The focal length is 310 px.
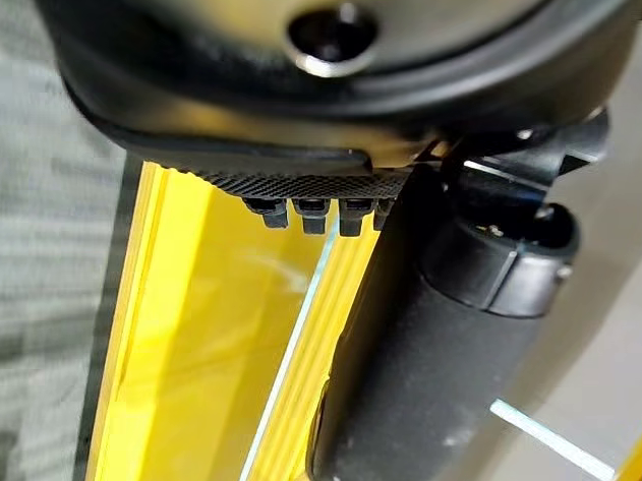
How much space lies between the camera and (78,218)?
626 millimetres

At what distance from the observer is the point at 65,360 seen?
0.722m

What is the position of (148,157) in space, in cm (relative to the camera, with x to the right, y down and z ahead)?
(-3.5, -1.7, 6.6)

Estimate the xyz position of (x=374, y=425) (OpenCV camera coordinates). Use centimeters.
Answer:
(1.5, 5.1, 8.2)

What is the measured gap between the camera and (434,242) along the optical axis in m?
0.063

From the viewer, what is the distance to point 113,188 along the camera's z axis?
2.112 ft

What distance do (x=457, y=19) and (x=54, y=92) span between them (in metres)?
0.697

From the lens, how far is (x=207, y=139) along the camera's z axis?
63 millimetres

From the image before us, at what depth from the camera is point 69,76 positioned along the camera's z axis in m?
0.054

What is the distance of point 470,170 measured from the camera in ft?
0.201

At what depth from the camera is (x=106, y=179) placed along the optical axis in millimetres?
629

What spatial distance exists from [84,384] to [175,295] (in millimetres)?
436

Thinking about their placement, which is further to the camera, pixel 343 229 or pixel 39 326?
pixel 39 326

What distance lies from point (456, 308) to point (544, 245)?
2.1 cm

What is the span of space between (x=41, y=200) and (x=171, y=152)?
696mm

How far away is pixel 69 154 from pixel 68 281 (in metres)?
0.262

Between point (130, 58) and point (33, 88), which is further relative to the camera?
point (33, 88)

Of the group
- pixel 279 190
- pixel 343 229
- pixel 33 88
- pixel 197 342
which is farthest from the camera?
pixel 197 342

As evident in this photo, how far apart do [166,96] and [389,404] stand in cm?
8.2

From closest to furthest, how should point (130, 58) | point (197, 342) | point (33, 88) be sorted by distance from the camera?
point (130, 58), point (33, 88), point (197, 342)

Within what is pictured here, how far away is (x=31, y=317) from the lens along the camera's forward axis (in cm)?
63.9

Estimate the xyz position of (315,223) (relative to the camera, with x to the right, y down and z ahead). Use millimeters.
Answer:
(-3, -11, 205)
